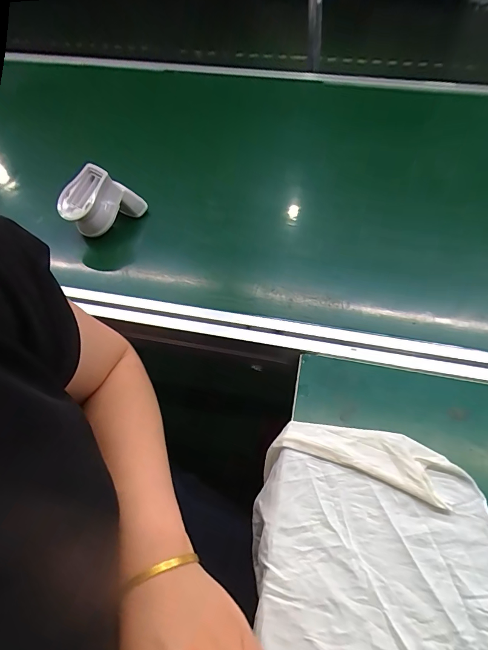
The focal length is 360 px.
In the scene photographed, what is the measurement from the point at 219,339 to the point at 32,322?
0.22 metres

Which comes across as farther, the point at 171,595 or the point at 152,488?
the point at 152,488

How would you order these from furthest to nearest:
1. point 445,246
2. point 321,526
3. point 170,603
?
point 445,246 > point 321,526 > point 170,603

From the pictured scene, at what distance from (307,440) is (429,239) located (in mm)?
1325

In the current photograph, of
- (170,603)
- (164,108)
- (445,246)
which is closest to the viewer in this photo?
(170,603)

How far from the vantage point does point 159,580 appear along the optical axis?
0.25 m

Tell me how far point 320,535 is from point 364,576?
0.04 m

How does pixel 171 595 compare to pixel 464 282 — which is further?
pixel 464 282

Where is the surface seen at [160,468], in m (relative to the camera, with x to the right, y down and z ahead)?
(-0.074, 0.128, 0.319)

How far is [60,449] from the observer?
22.1cm

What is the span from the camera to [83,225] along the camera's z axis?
0.54 meters

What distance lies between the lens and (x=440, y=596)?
0.932 ft

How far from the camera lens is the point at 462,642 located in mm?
269

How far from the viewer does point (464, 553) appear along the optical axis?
0.989 feet

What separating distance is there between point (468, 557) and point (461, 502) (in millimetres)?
43

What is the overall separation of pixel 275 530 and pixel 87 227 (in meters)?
0.47

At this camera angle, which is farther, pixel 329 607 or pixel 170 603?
pixel 329 607

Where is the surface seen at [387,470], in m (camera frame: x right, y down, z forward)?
(0.135, 0.137, 0.338)

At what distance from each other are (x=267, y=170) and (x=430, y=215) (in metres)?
0.60

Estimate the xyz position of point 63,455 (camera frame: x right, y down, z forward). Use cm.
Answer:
(-11.1, 8.0, 22.1)

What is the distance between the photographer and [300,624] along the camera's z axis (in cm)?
27.7

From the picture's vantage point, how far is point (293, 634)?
0.900 feet

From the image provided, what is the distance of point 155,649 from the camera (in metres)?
0.22
